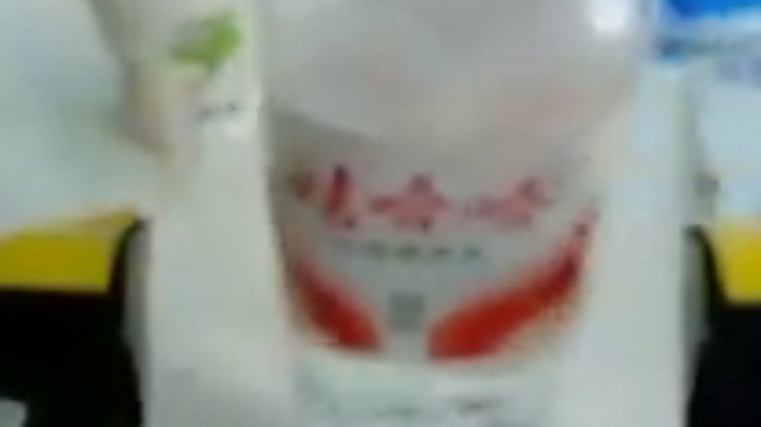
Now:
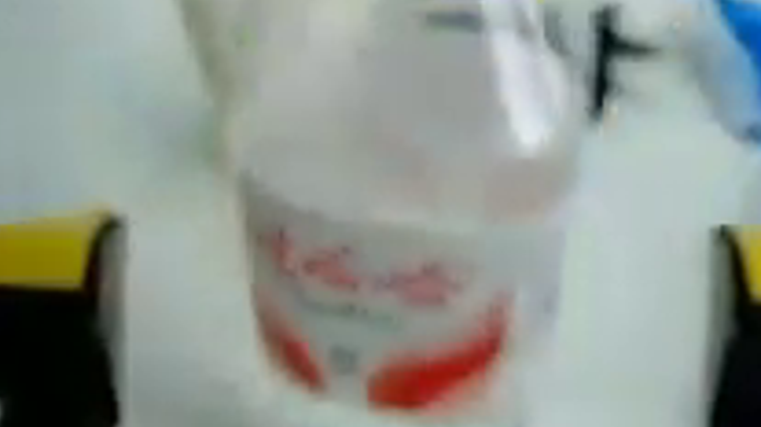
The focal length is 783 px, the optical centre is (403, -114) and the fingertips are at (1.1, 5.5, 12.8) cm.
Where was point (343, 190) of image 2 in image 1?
[411, 111]
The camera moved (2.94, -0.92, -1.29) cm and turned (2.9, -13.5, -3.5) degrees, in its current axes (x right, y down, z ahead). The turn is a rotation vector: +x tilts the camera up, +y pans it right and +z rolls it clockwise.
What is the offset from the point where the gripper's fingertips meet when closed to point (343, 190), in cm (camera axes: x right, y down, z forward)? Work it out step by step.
Same point in image 1: (411, 111)
Lens distortion: significant, but it mostly cancels in the depth
With the camera's turn undone = (411, 111) rotated by (-2.9, 13.5, 3.5) degrees = (585, 168)
Disparity in x = 585 - 343 = 242 px
Pixels from centre = 585 - 403 = 182 px
Depth = (focal length * move right - pixels from centre * move ahead) / disparity = (783 * 2.94 - 182 * (-1.29)) / 242 = (2302.02 - (-234.78)) / 242 = 2536.8 / 242 = 10.5 cm
Right of the camera ~ -0.9 cm
Down from the camera ~ 4.3 cm
From the fingertips = (right, down, depth) - fingertips = (-0.9, 4.3, 10.5) - (1.1, 5.5, 12.8) = (-2.0, -1.2, -2.3) cm
Is that point where the fingertips would close? maybe
